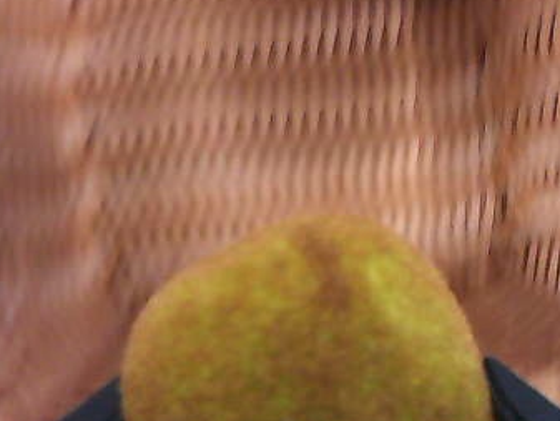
Give me the depth of the brownish fruit at column 313, row 411.
about 9.3 cm
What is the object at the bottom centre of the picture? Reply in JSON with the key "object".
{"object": "yellow-green and brown fruit"}
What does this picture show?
A rounded yellow-green and brown fruit sits between two dark gripper fingertips in front of a blurry, brown woven surface.
what is distance of point column 417, row 257 to the camera
about 10.5 cm
Does the gap between the lens and point column 476, row 390 exceed 5 cm? Return a boolean.
true
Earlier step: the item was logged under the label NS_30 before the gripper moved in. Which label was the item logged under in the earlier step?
NS_30
Find the real distance, not the image one, between point column 27, row 9 and point column 476, row 390.
about 19.2 cm
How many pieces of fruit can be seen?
There is one piece of fruit.
